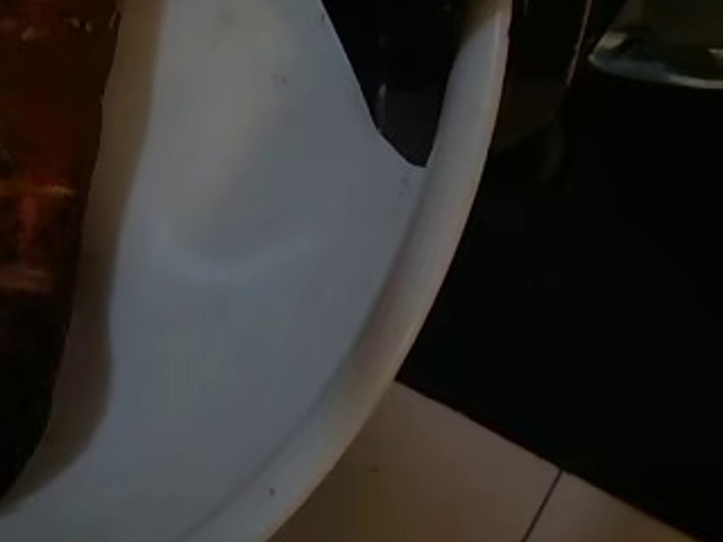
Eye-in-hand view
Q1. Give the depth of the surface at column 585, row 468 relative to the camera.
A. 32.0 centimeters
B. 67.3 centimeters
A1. B.

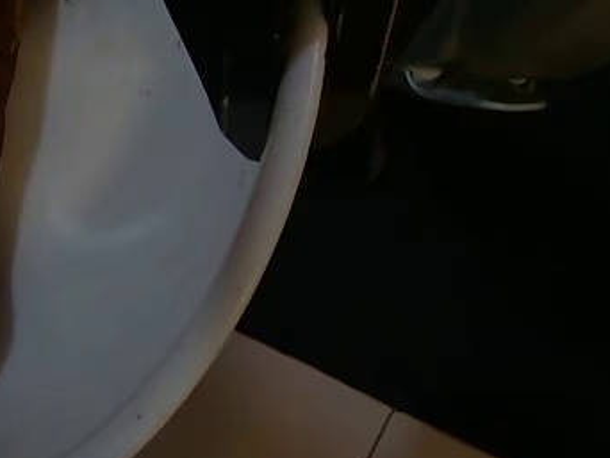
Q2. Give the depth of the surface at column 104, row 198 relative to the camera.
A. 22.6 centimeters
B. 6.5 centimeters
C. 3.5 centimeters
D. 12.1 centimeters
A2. D.

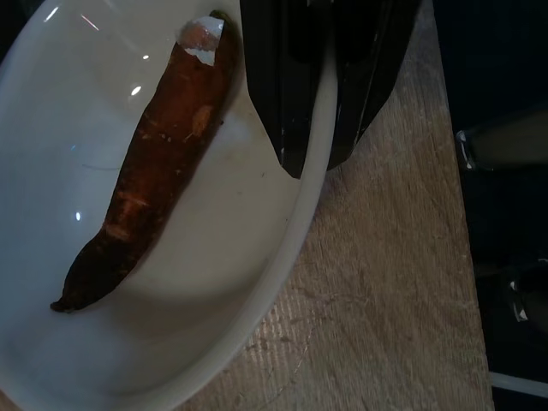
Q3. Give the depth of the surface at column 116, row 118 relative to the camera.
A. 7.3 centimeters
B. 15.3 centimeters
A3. B.

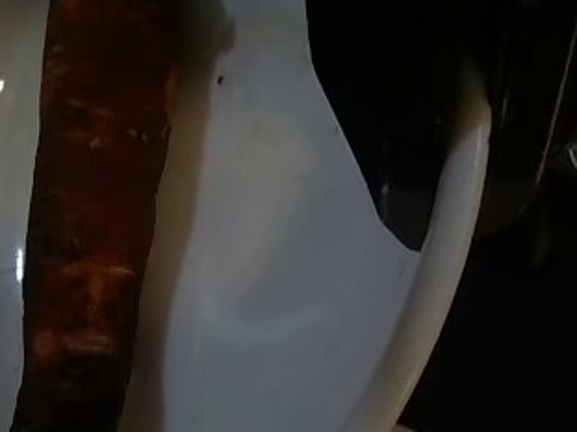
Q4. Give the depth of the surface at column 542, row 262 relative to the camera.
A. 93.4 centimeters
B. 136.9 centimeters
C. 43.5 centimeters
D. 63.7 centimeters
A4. D.

